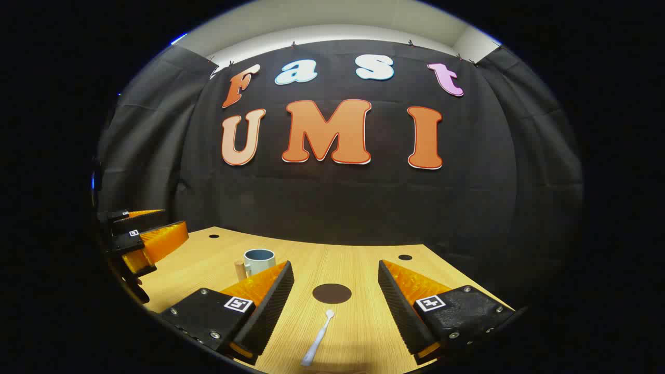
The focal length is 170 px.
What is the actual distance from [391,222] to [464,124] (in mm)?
636

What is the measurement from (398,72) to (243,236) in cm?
121.5

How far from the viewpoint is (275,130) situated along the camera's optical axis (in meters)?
0.685

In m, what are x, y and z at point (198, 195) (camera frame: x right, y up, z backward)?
(-0.876, -0.024, -0.797)

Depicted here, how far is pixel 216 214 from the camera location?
31.69 inches

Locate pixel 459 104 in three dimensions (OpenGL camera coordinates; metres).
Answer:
(0.611, 0.489, -0.527)

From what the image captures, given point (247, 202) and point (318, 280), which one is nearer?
point (318, 280)

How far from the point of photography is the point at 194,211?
30.22 inches

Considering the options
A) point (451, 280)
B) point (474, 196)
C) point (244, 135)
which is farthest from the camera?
point (244, 135)

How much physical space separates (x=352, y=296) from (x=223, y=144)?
974mm

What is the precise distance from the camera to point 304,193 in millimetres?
709

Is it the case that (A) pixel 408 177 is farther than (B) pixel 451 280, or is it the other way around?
(A) pixel 408 177

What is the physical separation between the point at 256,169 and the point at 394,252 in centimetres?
74.5

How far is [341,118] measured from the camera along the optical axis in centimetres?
62.9

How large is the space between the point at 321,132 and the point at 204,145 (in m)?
0.756

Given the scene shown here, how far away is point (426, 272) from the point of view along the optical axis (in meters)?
0.410

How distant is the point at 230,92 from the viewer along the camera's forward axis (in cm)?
69.8

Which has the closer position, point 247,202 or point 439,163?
point 439,163

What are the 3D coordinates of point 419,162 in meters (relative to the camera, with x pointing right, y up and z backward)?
(0.347, 0.137, -0.611)

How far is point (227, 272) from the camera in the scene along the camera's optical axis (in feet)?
1.190

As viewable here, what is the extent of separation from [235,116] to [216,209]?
61.8 cm

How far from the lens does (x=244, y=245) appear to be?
2.005 ft

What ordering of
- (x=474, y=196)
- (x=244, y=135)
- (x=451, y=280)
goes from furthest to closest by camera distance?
(x=244, y=135) > (x=474, y=196) > (x=451, y=280)
